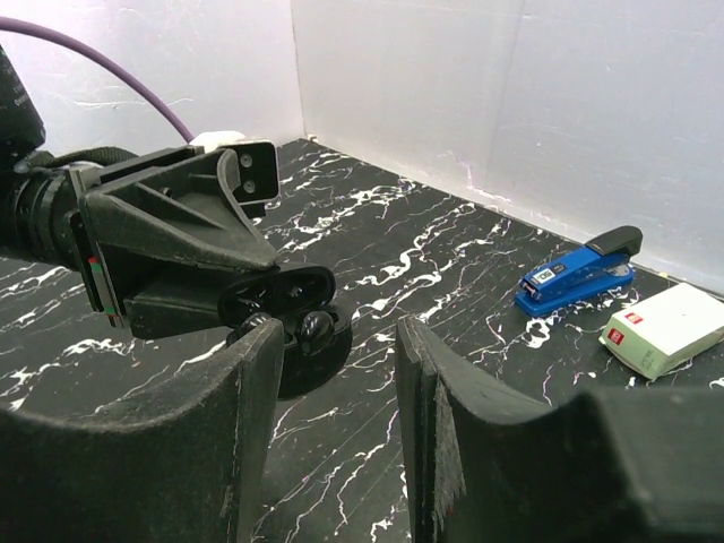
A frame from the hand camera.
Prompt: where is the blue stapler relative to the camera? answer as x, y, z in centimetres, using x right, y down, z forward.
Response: [24.5, -0.7, 46.4]

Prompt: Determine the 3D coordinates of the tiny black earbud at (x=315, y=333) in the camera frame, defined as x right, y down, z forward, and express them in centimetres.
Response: [-1.8, 2.1, 16.6]

